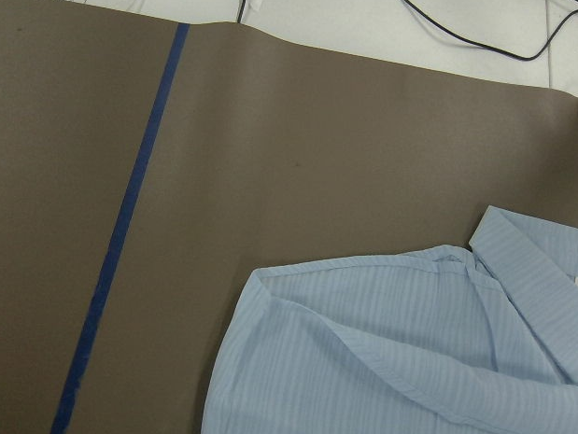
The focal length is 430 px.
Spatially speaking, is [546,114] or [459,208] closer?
[459,208]

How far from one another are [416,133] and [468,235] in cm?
9.5

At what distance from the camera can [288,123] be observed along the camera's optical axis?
1.183ft

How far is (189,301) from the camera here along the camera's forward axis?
1.006 feet

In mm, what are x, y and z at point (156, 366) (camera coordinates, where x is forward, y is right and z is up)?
(291, -89, -100)

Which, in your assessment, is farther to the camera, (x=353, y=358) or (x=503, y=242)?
(x=503, y=242)

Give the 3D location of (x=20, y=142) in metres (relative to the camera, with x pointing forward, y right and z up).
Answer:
(0.336, -0.208, 0.058)

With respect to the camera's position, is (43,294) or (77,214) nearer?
(43,294)

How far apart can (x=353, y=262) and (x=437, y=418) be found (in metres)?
0.12

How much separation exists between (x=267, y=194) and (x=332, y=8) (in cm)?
30.8

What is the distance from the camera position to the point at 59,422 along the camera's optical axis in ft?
0.90

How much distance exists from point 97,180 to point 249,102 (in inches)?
5.35

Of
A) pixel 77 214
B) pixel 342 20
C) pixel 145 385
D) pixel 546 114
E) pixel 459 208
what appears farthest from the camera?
pixel 342 20

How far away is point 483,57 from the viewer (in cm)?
52.4

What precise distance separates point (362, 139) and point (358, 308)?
14.0 cm

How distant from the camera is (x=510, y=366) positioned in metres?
0.31

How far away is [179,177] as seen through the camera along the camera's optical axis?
0.34 metres

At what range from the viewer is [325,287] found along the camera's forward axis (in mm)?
317

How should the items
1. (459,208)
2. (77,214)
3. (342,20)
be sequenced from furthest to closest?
(342,20)
(459,208)
(77,214)

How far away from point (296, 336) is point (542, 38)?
0.50m

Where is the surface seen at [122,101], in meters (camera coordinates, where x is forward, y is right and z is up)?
(0.355, -0.135, 0.094)

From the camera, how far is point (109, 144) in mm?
342

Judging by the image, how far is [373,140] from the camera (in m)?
0.36
